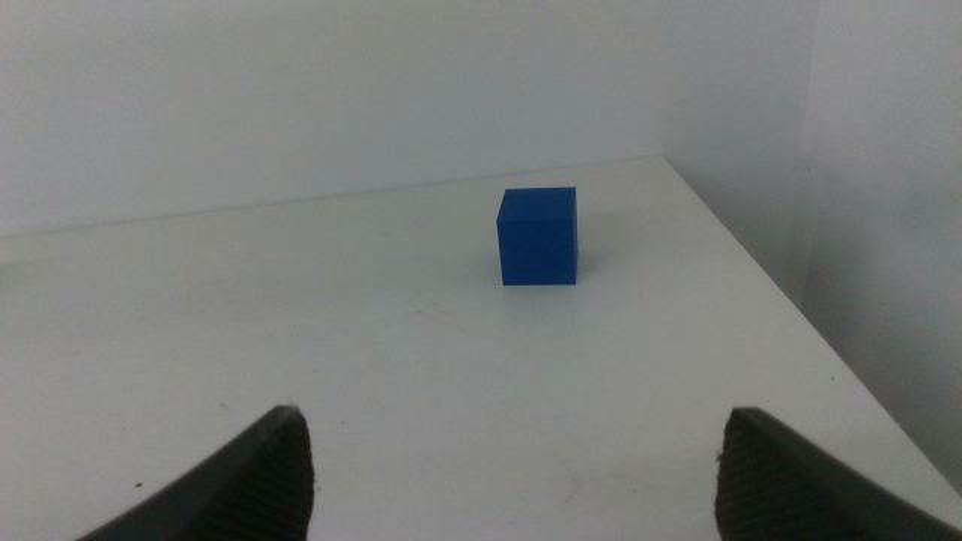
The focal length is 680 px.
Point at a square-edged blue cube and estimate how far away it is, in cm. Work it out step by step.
Location: (538, 209)
Endpoints: (535, 188), (538, 282)
Apparent size = sqrt((538 - 535)**2 + (282 - 188)**2) = 94 px
Physical size ~ 6.5 cm
Depth = focal length * physical size / apparent size = 680 * 6.5 / 94 = 47.0 cm
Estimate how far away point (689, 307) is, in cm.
41.1
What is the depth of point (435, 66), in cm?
58.7
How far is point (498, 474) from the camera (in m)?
0.312
